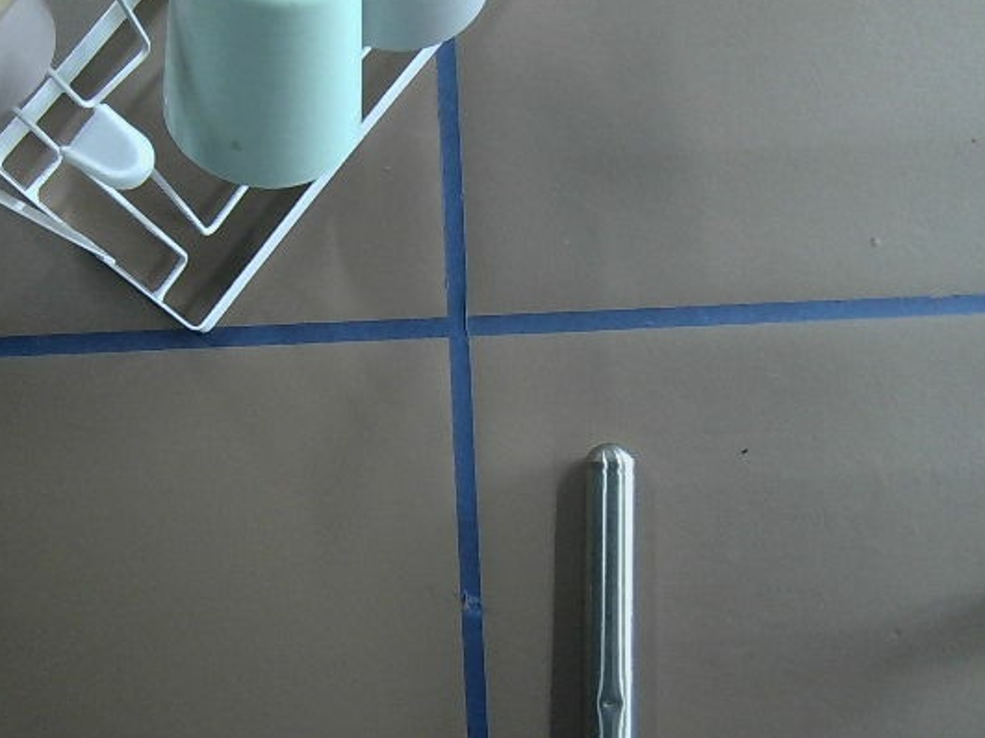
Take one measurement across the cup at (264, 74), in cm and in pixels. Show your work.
Physical size ≈ 6.8 cm
Endpoints: (166, 74), (360, 74)
Apparent size = 360 - 166 = 194 px
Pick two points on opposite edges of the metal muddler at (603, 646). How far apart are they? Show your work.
Physical size ≈ 2.3 cm
Endpoints: (584, 646), (634, 647)
Apparent size = sqrt((634 - 584)^2 + (647 - 646)^2) = 50 px
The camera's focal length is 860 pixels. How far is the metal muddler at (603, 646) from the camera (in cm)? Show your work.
Depth = focal length * physical size / apparent size = 860 * 2.3 / 50 = 39.6 cm
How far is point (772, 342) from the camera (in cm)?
42.0
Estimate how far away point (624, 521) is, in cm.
40.3
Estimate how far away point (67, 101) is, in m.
0.411
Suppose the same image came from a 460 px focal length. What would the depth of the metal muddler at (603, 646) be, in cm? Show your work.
Depth = focal length * physical size / apparent size = 460 * 2.3 / 50 = 21.2 cm
